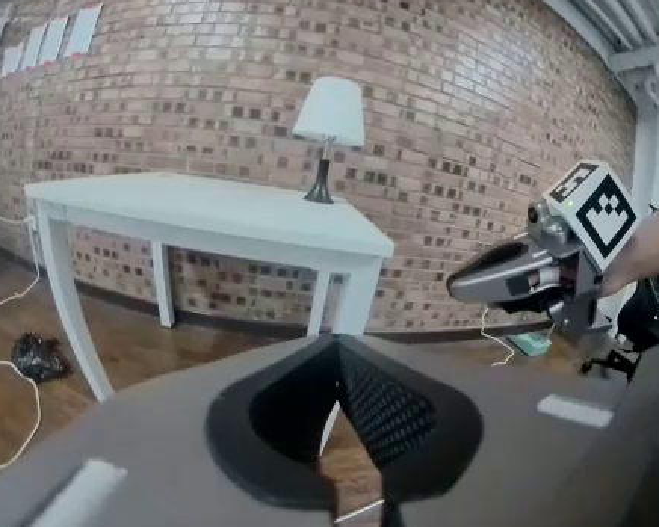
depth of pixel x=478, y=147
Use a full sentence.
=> From the lens, pixel x=478, y=147 is about 0.888m away.
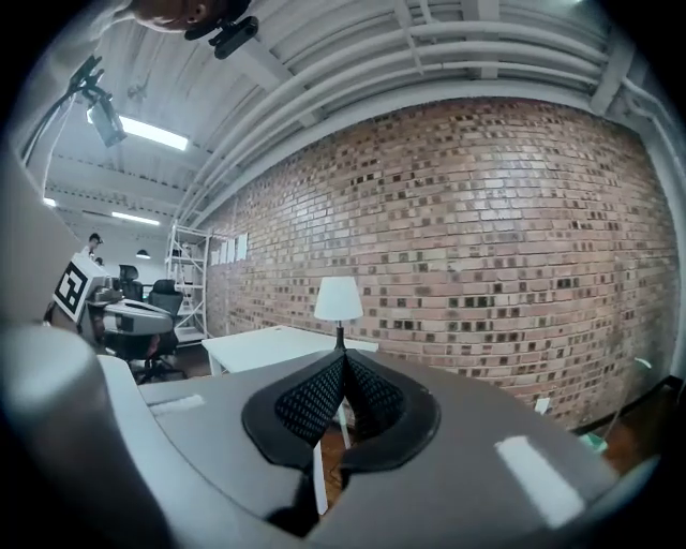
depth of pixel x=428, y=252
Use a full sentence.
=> From the lens, pixel x=428, y=252 is about 0.774m away.
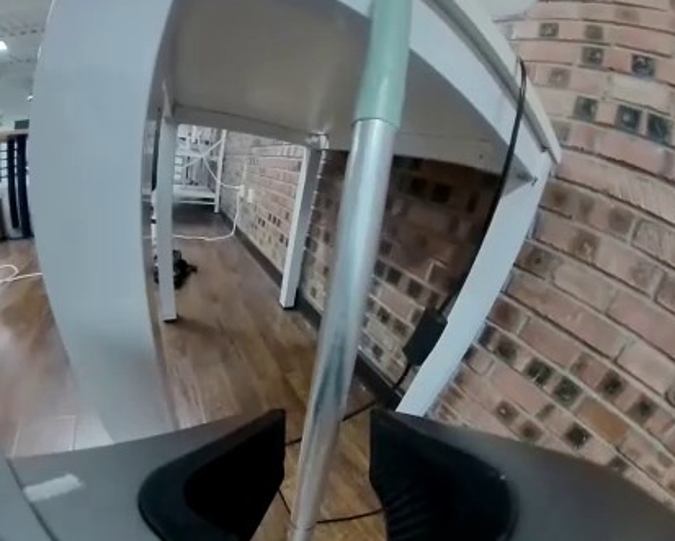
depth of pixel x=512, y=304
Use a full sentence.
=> From the lens, pixel x=512, y=304 is about 0.432m away.
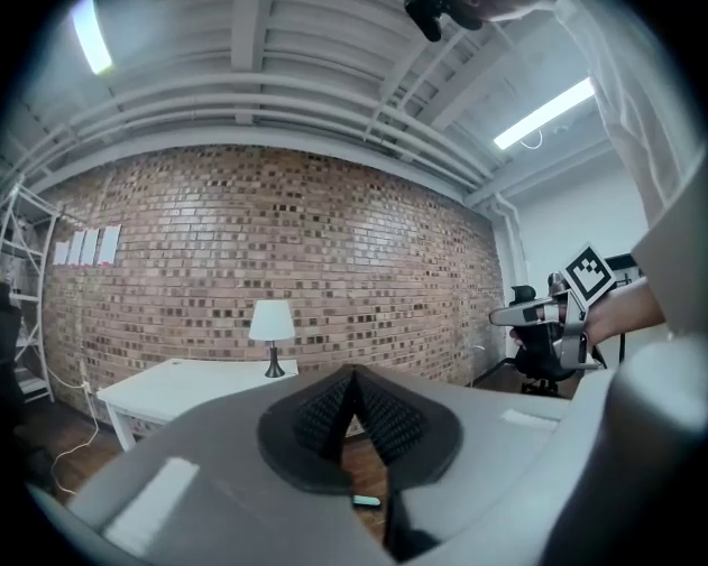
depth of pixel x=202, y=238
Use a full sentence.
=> From the lens, pixel x=202, y=238 is about 0.850m away.
